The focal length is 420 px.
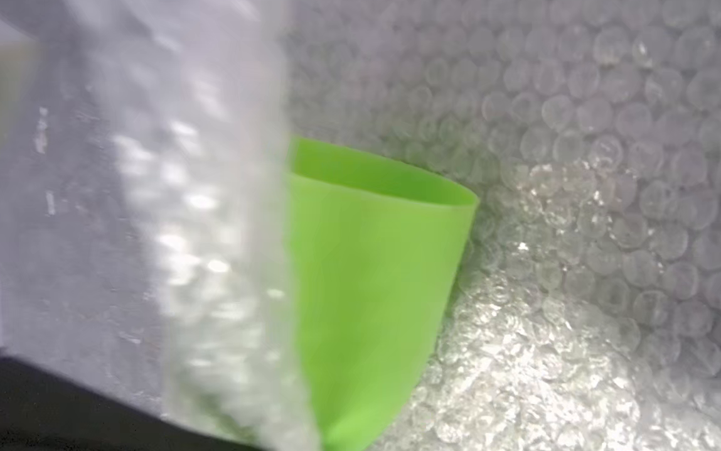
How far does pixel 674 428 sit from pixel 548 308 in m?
0.049

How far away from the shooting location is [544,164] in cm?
13.3

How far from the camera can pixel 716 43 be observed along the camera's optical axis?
0.340 ft

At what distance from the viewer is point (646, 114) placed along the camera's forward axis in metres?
0.114

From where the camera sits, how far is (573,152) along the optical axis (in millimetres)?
127

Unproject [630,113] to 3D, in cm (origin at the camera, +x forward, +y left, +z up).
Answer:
(11.7, -8.0, 3.1)

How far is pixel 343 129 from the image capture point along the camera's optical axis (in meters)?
0.188

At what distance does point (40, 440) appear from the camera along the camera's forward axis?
0.271 ft

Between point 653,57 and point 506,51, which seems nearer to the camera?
point 653,57

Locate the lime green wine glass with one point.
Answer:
[373,304]

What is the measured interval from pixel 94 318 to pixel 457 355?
0.319 meters

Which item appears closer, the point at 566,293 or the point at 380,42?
the point at 566,293

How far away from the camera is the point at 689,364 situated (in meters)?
0.107

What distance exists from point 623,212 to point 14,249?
53.9 cm

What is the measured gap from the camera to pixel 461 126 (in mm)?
152

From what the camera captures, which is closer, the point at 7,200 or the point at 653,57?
the point at 653,57

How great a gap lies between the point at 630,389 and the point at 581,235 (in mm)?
48

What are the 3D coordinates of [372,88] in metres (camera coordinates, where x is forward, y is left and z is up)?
(0.178, -0.006, 0.051)
